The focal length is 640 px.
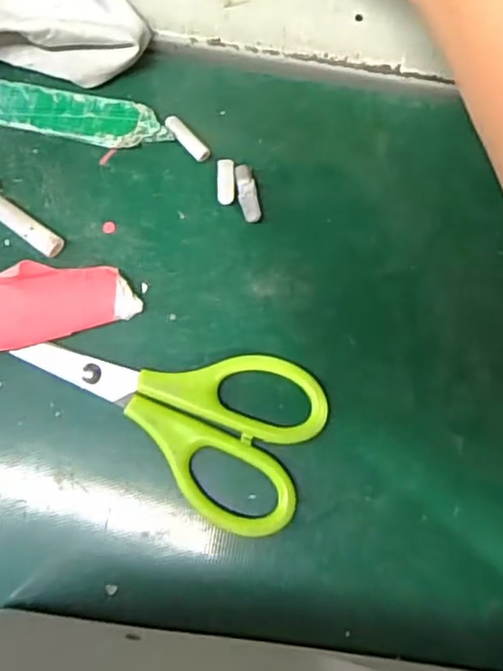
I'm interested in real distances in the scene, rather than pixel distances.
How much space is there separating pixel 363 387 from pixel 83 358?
98 mm

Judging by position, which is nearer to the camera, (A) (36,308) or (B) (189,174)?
(A) (36,308)

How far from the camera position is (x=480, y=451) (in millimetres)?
231

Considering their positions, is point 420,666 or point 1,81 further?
point 1,81

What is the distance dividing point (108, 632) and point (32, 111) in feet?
0.61

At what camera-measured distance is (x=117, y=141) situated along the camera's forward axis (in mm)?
238

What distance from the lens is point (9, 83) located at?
241 millimetres

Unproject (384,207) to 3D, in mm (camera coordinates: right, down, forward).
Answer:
(49, -49, 246)

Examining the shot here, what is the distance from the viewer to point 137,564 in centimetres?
22.4

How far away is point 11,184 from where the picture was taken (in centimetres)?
23.7

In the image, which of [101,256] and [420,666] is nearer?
[420,666]

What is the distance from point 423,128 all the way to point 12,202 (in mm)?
160

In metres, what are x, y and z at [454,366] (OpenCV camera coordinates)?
(0.068, 0.010, 0.230)

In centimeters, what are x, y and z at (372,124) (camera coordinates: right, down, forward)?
(4.6, -8.2, 24.9)

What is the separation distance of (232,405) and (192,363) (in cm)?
2.0

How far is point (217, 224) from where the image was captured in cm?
23.9

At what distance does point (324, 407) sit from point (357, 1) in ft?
0.52

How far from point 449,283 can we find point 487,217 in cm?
3.1

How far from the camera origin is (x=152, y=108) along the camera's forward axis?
0.794 feet

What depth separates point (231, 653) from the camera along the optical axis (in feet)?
0.66

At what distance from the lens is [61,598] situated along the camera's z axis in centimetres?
21.6
